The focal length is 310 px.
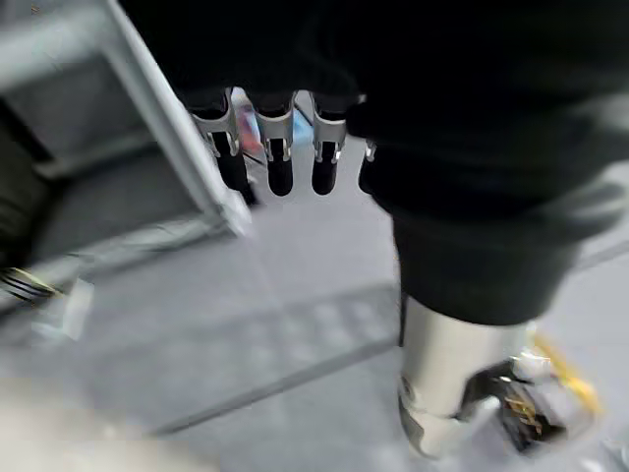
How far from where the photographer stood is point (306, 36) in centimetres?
5.4

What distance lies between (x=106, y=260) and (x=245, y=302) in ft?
1.209

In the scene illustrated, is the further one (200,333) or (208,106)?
(200,333)

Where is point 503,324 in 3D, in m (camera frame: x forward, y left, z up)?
(0.080, -0.048, -0.018)

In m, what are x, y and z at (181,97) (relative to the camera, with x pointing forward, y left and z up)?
(0.102, 0.045, 0.051)

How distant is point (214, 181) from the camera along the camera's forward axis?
0.643 m

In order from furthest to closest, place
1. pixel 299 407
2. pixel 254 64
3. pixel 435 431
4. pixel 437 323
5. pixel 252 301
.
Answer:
1. pixel 252 301
2. pixel 299 407
3. pixel 435 431
4. pixel 437 323
5. pixel 254 64

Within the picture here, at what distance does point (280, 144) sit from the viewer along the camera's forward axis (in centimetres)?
16.9

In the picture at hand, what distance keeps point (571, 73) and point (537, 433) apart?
0.411 metres

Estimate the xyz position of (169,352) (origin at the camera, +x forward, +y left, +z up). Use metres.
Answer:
(0.535, 0.259, -0.172)

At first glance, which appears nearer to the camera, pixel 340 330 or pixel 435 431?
pixel 435 431

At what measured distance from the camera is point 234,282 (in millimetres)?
631

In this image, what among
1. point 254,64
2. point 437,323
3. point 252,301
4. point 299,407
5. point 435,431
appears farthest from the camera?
point 252,301

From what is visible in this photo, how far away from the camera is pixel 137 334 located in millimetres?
568

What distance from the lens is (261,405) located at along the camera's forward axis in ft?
1.495

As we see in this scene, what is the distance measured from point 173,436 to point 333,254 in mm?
410

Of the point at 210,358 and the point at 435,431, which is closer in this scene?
the point at 435,431

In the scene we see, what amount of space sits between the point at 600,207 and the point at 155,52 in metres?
0.103

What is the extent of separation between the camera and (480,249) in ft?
0.209

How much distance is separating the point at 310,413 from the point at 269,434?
2.39 inches

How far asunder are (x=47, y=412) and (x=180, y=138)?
1.662 feet

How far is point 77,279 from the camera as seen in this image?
68.9 centimetres

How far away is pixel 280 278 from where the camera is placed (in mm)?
625
